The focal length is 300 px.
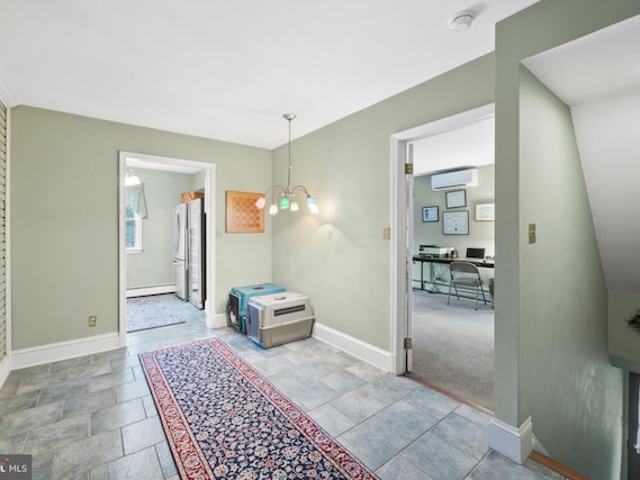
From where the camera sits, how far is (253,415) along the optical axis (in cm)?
211

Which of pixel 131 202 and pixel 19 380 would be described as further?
pixel 131 202

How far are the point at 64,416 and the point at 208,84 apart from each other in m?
2.75

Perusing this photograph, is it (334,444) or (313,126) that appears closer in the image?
(334,444)

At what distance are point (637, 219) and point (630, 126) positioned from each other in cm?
87

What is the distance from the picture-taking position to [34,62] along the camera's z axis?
2140mm

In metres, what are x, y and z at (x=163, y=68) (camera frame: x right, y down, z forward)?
(-1.20, -1.32, 2.24)

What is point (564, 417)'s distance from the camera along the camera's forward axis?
229 cm

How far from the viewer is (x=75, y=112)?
3.03m

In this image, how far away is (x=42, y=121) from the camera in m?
2.89

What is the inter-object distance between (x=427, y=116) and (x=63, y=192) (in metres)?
3.63

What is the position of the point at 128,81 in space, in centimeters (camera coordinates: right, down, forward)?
(-159, -131, 242)

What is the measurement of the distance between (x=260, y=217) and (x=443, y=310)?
3.46 metres

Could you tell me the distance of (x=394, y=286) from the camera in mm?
2768

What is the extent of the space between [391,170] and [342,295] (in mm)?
1443

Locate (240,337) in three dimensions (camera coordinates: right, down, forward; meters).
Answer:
(-0.99, 1.21, 3.64)

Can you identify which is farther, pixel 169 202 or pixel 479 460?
pixel 169 202

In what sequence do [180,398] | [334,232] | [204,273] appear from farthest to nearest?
1. [204,273]
2. [334,232]
3. [180,398]

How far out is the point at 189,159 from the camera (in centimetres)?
377

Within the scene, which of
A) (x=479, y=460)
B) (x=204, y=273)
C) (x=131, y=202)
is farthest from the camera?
(x=131, y=202)

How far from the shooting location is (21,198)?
280 centimetres

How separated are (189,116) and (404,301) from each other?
2945mm

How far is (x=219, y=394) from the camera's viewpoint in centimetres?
238
